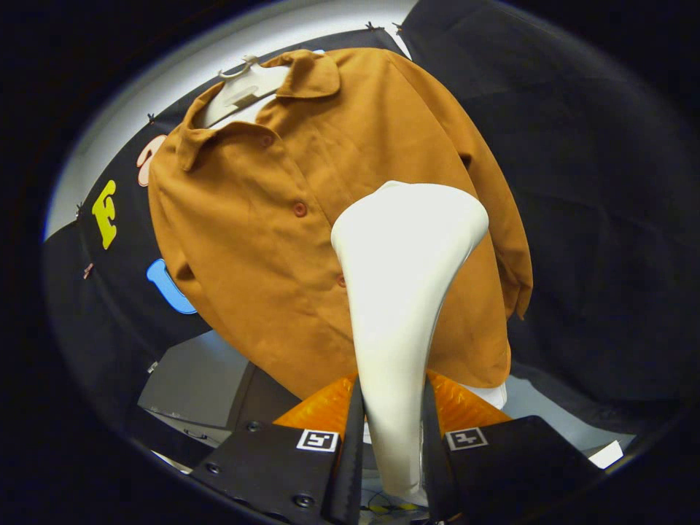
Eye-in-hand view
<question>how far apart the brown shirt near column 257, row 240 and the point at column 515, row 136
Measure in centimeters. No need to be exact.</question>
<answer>73 cm</answer>
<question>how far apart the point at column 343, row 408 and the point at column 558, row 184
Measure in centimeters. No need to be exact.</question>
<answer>73 cm</answer>
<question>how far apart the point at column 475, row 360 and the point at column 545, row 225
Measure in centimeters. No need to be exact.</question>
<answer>56 cm</answer>
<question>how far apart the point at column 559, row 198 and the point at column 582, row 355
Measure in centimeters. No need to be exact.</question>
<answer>66 cm</answer>
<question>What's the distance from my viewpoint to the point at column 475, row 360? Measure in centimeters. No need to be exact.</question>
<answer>28 cm</answer>
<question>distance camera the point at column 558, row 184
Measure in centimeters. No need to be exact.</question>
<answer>43 cm</answer>
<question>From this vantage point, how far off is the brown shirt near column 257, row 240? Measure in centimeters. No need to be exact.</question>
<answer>27 cm</answer>
